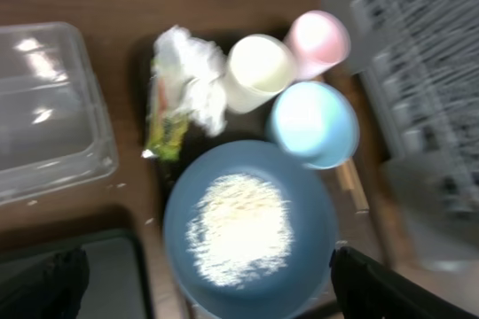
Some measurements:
What's the lateral misalignment of the white cup at (262, 63) relative to the jaws?
(A) right by 2.6 inches (B) left by 2.6 inches
A

Lateral shift needed to align the end effector with the pink cup at (317, 41)?
(A) left by 5.8 inches (B) right by 5.8 inches
B

The light-blue bowl at (312, 128), left or right of the fingertips, and how much?
(A) right by 5.9 inches (B) left by 5.9 inches
A

Lining up with the deep-blue plate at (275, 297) — what's the left/right and up/down move for the gripper?
(A) right by 3.1 inches, then up by 8.8 inches (B) right by 3.1 inches, then down by 8.8 inches (C) left by 3.1 inches, then down by 8.8 inches (D) left by 3.1 inches, then up by 8.8 inches
B

Compute the depth of the pink cup at (317, 41) in camera coordinates.
(A) 15.5 inches (B) 8.3 inches
A

how far till the fingertips are even with the light-blue bowl at (312, 128)
(A) 12.9 inches (B) 8.7 inches
A

What's the depth to the white cup at (262, 63)?
(A) 14.0 inches (B) 6.8 inches
A

How much should the hand move up or down, in its own frame, to line up with the pink cup at (317, 41)?
(A) up by 1.8 inches (B) down by 1.8 inches
A

